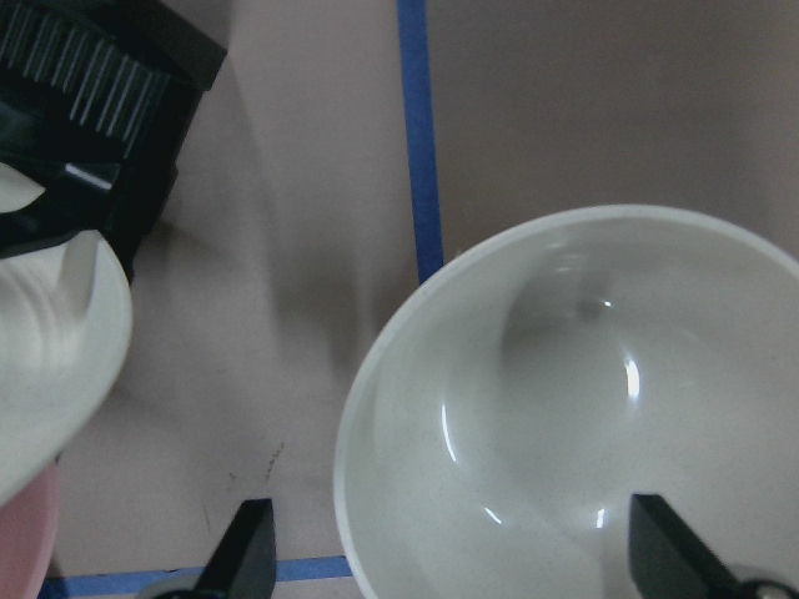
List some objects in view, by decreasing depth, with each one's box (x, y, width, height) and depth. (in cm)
white bowl: [335, 206, 464, 393]; 22.9 cm
black plastic dish rack: [0, 0, 226, 278]; 18.6 cm
pink bowl: [0, 464, 59, 135]; 17.4 cm
white bowl: [0, 231, 132, 274]; 17.0 cm

